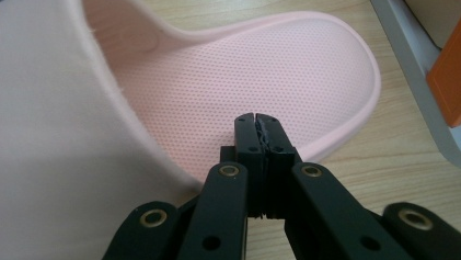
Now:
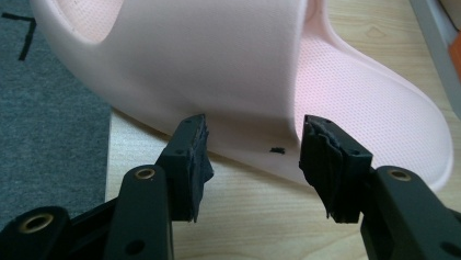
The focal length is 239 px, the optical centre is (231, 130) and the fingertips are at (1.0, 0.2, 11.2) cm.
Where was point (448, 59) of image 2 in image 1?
[427, 91]
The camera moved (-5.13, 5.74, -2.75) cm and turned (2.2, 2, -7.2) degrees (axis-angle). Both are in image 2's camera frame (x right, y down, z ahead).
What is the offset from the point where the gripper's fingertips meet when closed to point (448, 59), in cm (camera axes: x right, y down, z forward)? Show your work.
In image 1: (427, 91)
Lens distortion: small
Corrected for the turn = (427, 91) rotated by (-2.2, -2, 7.2) degrees = (415, 125)
Disparity in y = 125 − 59 = 66 px
Pixels from centre = 125 − 130 = -5 px
Depth = (focal length × move down − pixels from centre × move ahead) / disparity = (239 × 5.74 − (-5) × (-2.75)) / 66 = (1371.86 − 13.75) / 66 = 1358.11 / 66 = 20.6 cm
Right of the camera ≈ 18.9 cm
Down from the camera ≈ -6.2 cm
From the fingertips = (right, down, depth) − fingertips = (18.9, -6.2, 20.6) − (1.0, 0.2, 11.2) = (17.9, -6.4, 9.4) cm
Between the fingers? no
